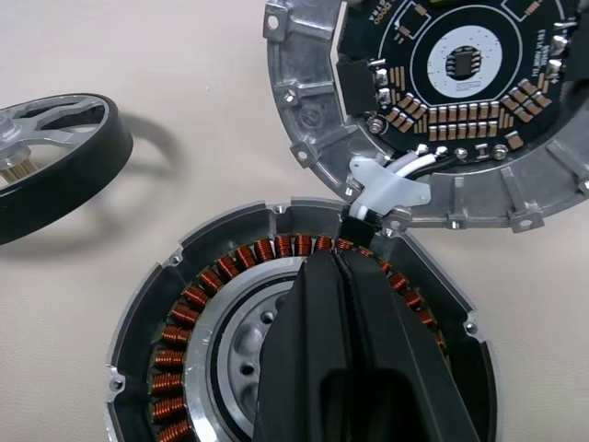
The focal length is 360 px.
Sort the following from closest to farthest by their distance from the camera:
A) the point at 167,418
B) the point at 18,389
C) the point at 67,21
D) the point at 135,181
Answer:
1. the point at 167,418
2. the point at 18,389
3. the point at 135,181
4. the point at 67,21

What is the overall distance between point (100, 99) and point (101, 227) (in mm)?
52

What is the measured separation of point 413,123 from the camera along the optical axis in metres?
0.097

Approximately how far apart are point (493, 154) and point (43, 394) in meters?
0.149

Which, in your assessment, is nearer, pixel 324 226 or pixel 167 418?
pixel 167 418

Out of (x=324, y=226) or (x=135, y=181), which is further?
(x=135, y=181)

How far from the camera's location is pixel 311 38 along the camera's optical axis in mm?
87

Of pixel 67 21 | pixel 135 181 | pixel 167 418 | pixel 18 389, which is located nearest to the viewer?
pixel 167 418

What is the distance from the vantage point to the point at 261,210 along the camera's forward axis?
4.45 inches

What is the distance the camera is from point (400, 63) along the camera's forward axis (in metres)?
0.089

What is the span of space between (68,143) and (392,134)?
4.06 inches

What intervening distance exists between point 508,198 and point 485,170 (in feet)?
0.035

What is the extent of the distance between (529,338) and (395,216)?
6.4 cm

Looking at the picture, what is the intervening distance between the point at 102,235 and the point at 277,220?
0.074m

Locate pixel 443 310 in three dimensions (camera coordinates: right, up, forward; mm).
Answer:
(43, -25, 101)

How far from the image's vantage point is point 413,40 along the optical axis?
85 mm

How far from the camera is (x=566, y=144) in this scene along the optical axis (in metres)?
0.085

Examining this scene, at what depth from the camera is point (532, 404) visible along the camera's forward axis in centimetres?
11.0

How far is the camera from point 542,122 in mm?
87

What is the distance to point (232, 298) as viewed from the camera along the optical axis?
10.2cm

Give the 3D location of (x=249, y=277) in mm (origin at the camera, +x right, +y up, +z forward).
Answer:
(-12, -16, 106)

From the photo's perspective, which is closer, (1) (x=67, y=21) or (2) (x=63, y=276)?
(2) (x=63, y=276)

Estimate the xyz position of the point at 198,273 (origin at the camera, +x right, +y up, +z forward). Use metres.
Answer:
(-0.027, -0.015, 0.109)
